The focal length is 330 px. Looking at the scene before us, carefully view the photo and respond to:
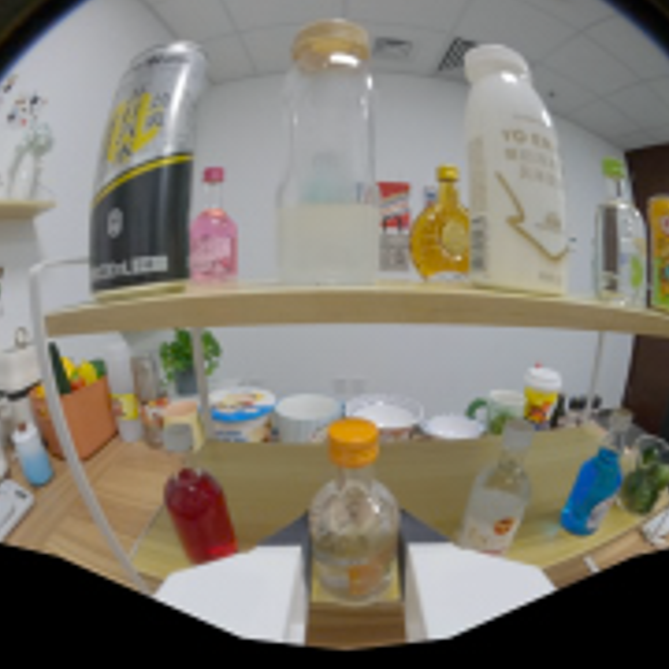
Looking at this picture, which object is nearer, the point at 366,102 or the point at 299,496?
the point at 366,102

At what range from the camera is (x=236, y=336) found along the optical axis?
2000 mm

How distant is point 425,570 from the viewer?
0.07 meters

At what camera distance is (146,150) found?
4.28 inches

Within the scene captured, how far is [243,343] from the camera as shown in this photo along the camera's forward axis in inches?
79.16

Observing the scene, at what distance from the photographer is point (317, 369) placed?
6.691 feet

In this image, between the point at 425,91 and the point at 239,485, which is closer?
the point at 239,485

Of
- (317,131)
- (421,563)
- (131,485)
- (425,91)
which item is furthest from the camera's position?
(425,91)

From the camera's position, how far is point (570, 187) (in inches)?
69.22

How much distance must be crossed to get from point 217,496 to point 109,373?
0.57 meters

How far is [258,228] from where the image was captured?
187.3cm

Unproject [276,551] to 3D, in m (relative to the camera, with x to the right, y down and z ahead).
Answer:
(-0.019, 0.070, 0.087)

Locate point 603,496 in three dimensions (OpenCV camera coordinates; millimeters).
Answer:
(187, 108, 142)

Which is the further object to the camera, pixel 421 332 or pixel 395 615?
pixel 421 332

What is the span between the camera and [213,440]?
333 mm

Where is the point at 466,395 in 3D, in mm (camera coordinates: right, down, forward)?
(900, 410, 2064)

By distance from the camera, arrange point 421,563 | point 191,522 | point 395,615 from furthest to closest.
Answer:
point 395,615, point 191,522, point 421,563

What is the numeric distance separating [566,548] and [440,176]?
0.30m

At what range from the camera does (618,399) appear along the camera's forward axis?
6.779ft

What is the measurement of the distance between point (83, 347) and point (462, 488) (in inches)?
48.66

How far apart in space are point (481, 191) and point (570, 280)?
7.995ft

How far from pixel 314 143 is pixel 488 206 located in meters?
0.08

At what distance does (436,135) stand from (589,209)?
1.34m
